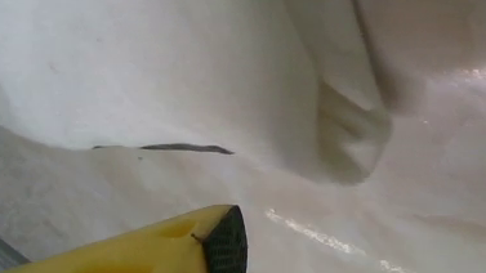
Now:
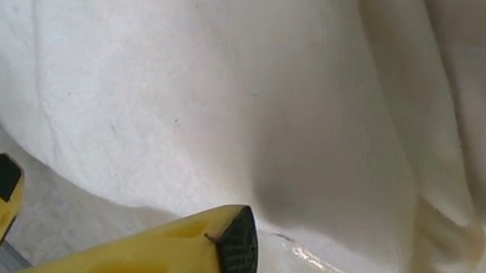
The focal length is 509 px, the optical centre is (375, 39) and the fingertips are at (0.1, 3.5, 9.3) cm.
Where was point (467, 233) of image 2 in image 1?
[373, 117]
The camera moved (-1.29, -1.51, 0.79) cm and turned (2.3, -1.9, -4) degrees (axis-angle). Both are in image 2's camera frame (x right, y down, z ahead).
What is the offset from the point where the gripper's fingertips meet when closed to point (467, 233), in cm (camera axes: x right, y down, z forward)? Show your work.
Same point in image 1: (373, 117)
Lens distortion: small
Corrected for the turn = (373, 117) rotated by (-2.3, 1.9, 4) degrees = (384, 138)
Shift in y = 138 − 233 = -95 px
Pixels from centre = 138 − 39 = 99 px
Depth = (focal length × move down − pixels from centre × move ahead) / shift = (509 × (-1.51) − 99 × 0.79) / (-95) = (-768.59 − 78.21) / (-95) = -846.8 / (-95) = 8.9 cm
Right of the camera = (x − centre x) × depth / focal length = (467 − 375) × 8.9 / 509 = 1.6 cm
Down from the camera = (y − centre y) × depth / focal length = (233 − 39) × 8.9 / 509 = 3.4 cm
From the fingertips = (right, down, depth) − fingertips = (1.6, 3.4, 8.9) − (0.1, 3.5, 9.3) = (1.5, -0.1, -0.4) cm
Between the fingers? yes
